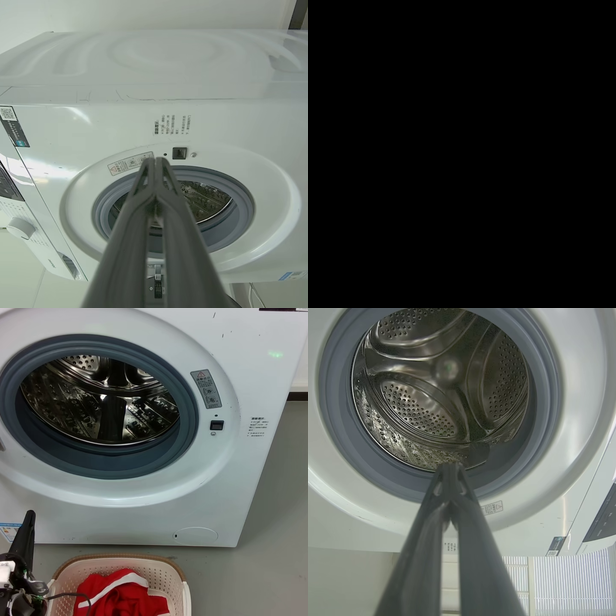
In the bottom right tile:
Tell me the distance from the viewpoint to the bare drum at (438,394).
679 mm
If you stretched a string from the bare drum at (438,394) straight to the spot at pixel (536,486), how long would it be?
452 mm
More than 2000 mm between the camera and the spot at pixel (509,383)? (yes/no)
No
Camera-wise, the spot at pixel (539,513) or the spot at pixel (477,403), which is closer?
The spot at pixel (539,513)
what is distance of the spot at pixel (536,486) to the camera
376 mm
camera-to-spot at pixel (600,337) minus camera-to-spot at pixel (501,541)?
-185 mm
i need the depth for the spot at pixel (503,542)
433 mm
